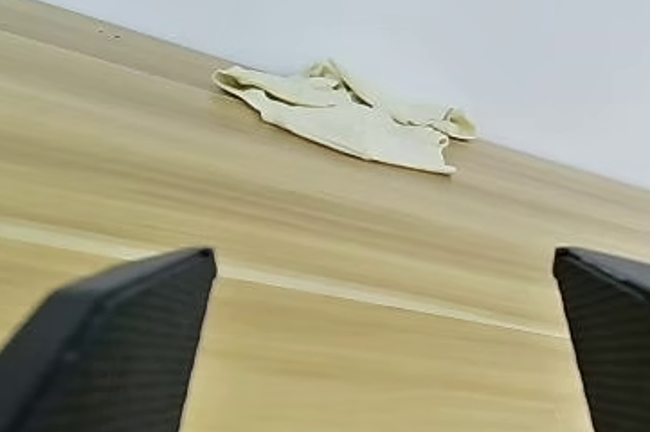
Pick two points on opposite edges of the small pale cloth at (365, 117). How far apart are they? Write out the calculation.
Physical span ≈ 24.4 cm
Opposite edges: (234, 66), (444, 148)
Span in pixels = sqrt((444 - 234)^2 + (148 - 66)^2) = 225 px
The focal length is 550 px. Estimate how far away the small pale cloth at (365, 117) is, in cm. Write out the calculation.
Depth = focal length * physical span / span in pixels = 550 * 24.4 / 225 = 59.6 cm
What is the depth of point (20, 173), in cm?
28.6
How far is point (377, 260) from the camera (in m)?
0.333
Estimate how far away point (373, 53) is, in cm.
65.6
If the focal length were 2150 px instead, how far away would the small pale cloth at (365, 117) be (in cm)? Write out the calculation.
Depth = focal length * physical span / span in pixels = 2150 * 24.4 / 225 = 233.2 cm
